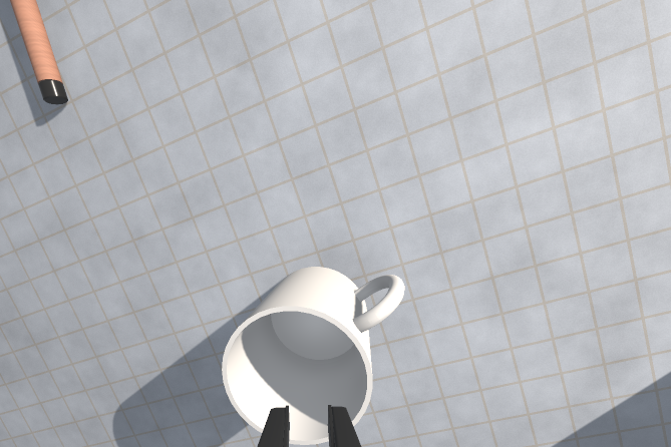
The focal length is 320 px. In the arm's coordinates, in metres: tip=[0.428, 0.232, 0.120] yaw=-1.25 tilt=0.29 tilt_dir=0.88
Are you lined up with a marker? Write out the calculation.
Marker: pixel (39, 49)
Spot straight below the gripper: (335, 298)
Gap right in the picture ≈ -0.243 m
Gap up in the picture ≈ 0.207 m
Picture right, in the arm's axes = (cos(yaw), sin(yaw)) = (cos(-1.25), sin(-1.25)) = (0.315, -0.949)
Picture up, in the arm's axes = (-sin(yaw), cos(yaw)) = (0.949, 0.315)
Move = gap right · picture right + gap up · picture up = -0.243 · (0.315, -0.949) + 0.207 · (0.949, 0.315) = (0.120, 0.296) m
New position = tip + move = (0.428, 0.232) + (0.120, 0.296) = (0.548, 0.528) m
Length of the move = √(0.120² + 0.296²) = 0.319 m
Lined up (within 0.02 m)? 0.319 ≥ 0.02, so no
